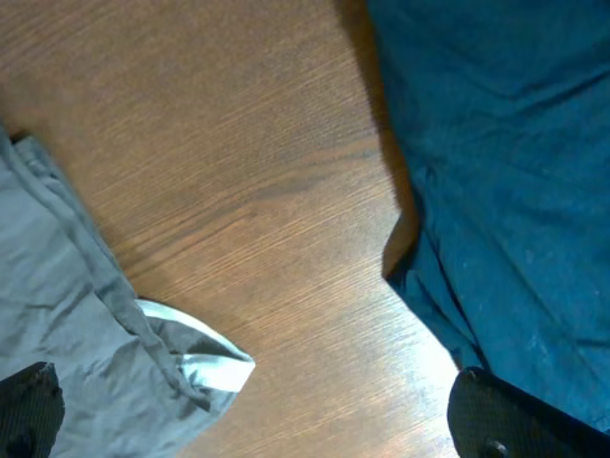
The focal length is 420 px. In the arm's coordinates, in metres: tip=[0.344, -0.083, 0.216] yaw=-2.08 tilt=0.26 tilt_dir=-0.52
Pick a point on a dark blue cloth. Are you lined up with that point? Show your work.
Dark blue cloth: at (528, 83)
Spot straight below the gripper: (255, 228)
Error right in the picture ≈ 0.171 m
Error up in the picture ≈ 0.100 m
Picture right, in the arm's axes = (cos(yaw), sin(yaw)) = (cos(-2.08), sin(-2.08)) = (-0.487, -0.873)
Picture up, in the arm's axes = (-sin(yaw), cos(yaw)) = (0.873, -0.487)
Move = error right × picture right + error up × picture up = 0.171 × (-0.487, -0.873) + 0.100 × (0.873, -0.487) = (0.004, -0.198) m
New position = tip + move = (0.344, -0.083) + (0.004, -0.198) = (0.348, -0.281) m
Length of the move = √(0.004² + (-0.198)²) = 0.198 m
Lined up (within 0.02 m)? 0.198 ≥ 0.02, so no
